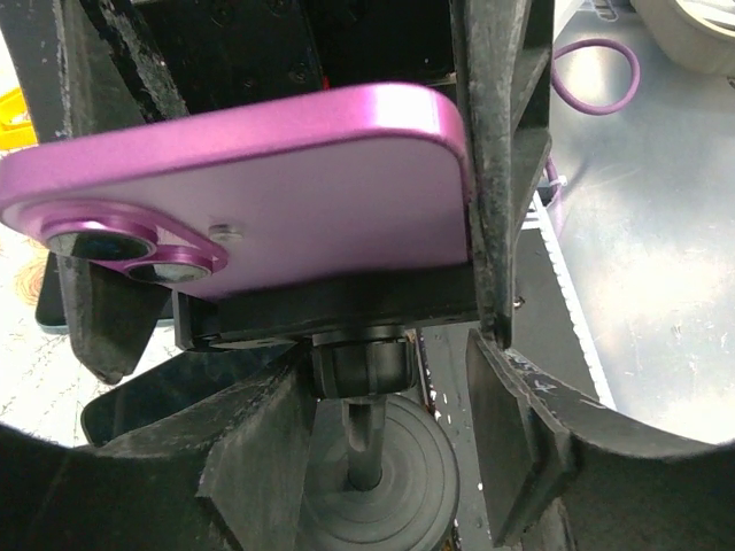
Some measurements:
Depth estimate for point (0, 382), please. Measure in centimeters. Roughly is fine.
32 cm
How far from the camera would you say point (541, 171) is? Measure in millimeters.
126 mm
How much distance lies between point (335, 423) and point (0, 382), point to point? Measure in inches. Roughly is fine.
8 in
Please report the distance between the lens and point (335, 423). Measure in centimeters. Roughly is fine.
32 cm
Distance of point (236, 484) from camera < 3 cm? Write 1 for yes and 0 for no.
0
